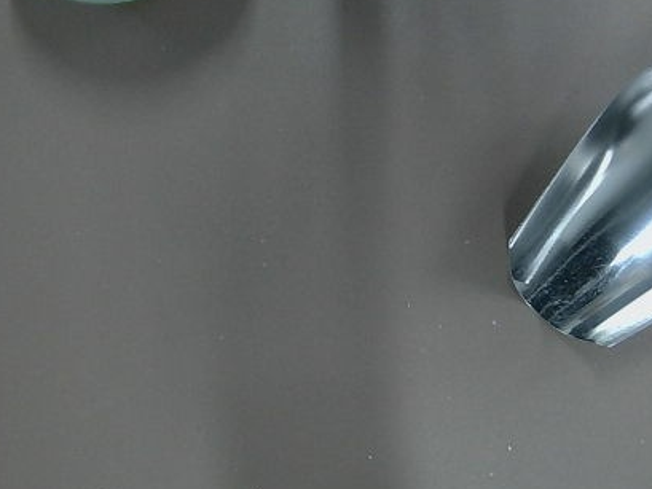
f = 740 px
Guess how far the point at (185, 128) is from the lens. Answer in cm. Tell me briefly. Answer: Depth: 39.5 cm.
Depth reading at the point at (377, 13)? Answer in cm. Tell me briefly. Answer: It's roughly 38.1 cm from the lens.
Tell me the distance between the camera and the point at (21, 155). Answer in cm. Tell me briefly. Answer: About 41.1 cm from the camera.
